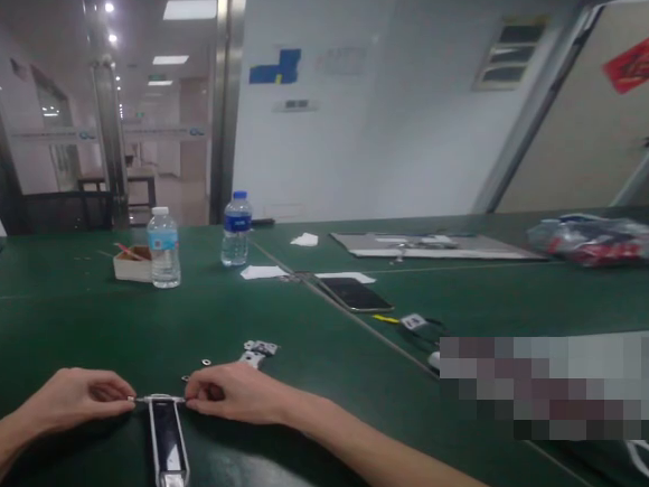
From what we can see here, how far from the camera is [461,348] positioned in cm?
56.2

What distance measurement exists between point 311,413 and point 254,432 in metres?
0.06

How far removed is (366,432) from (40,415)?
0.29m

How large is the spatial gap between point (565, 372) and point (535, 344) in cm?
4.4

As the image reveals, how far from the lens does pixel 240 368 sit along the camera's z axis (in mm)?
356

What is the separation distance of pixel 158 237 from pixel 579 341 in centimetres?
60.1

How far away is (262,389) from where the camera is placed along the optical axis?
33.5 centimetres

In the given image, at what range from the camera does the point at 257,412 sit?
0.32 meters

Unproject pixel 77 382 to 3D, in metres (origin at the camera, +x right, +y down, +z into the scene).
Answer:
(-0.223, 0.176, 0.268)

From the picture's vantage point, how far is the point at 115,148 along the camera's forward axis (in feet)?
8.17

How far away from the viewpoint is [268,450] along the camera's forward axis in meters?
0.31

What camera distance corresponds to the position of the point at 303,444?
12.56 inches

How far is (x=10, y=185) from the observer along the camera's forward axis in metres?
2.10

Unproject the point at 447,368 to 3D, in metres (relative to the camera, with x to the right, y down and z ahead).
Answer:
(0.149, 0.218, 0.545)

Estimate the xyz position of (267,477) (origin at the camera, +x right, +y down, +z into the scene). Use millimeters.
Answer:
(-39, 278, 294)

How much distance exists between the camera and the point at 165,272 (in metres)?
0.70
